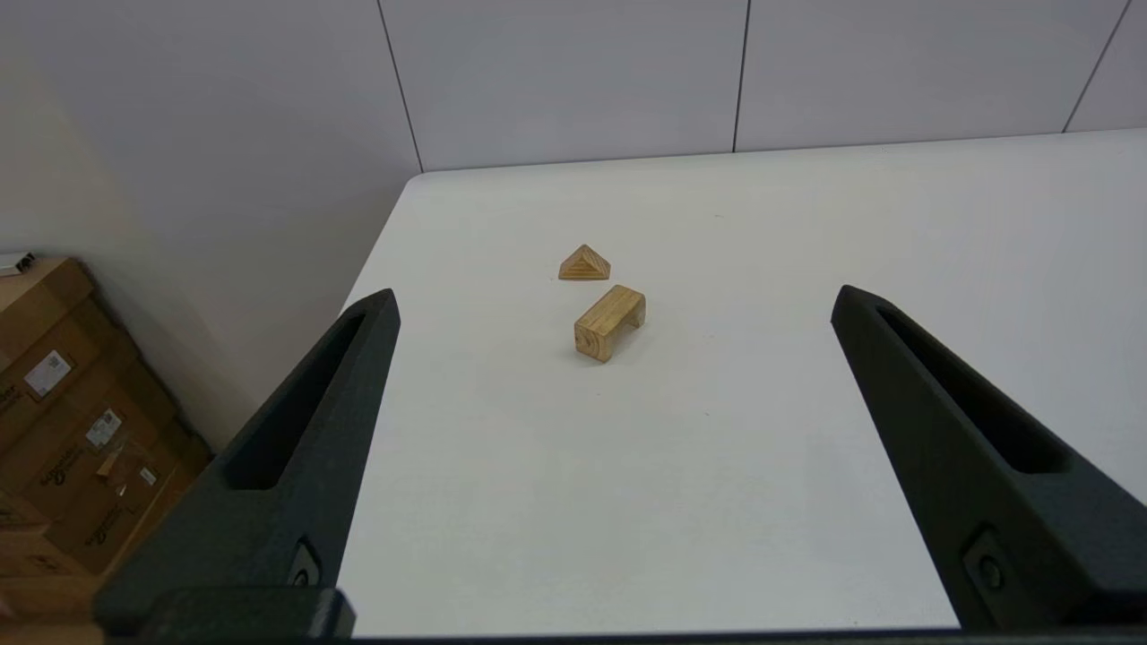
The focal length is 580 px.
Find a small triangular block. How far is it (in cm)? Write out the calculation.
Pixel: (583, 267)
Edges: (563, 262), (607, 262)
Span in the image = 607 − 563 = 44 px
Real span ≈ 4.2 cm
Depth = focal length × real span ÷ span in the image = 580 × 4.2 ÷ 44 = 55.4 cm
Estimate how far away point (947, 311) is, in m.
0.48
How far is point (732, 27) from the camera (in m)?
0.63
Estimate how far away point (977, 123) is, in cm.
69.9
